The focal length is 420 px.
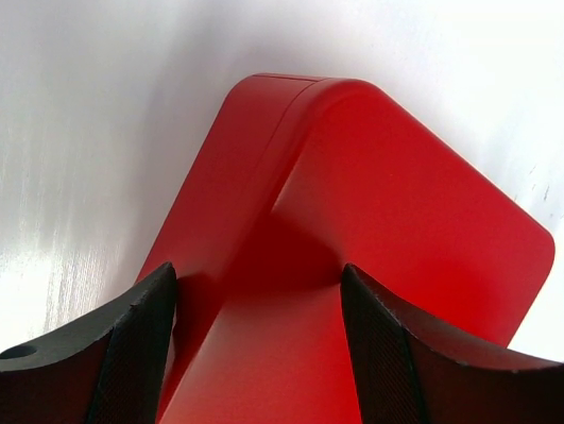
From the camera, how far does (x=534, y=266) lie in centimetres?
20.5

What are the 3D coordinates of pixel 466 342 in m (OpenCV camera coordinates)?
(0.037, 0.026, 0.083)

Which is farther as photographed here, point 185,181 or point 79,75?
point 185,181

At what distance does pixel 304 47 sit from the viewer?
0.609 feet

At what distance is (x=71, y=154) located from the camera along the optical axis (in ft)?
0.499

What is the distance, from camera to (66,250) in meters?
0.161

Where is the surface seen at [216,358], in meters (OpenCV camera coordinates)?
(-0.021, 0.046, 0.130)

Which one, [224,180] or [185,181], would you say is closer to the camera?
[224,180]

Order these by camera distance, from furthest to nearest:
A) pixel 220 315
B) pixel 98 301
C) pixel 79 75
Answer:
pixel 98 301 > pixel 79 75 > pixel 220 315

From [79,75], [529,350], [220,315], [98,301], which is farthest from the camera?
[529,350]

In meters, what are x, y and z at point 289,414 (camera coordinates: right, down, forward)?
(0.003, 0.076, 0.152)

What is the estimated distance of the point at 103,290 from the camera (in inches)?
6.83

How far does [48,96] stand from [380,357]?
0.449ft

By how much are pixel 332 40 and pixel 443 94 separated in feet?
0.263

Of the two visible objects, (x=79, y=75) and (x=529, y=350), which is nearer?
(x=79, y=75)

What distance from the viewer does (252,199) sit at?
129mm

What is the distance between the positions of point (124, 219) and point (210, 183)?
0.140 feet

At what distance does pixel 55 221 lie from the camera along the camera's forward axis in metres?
0.156

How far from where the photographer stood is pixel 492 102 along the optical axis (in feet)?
0.846

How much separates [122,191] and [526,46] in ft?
0.811

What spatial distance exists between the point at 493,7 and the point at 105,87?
0.209 metres

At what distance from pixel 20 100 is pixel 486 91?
0.241 meters

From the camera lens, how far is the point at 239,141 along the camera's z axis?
0.151 meters
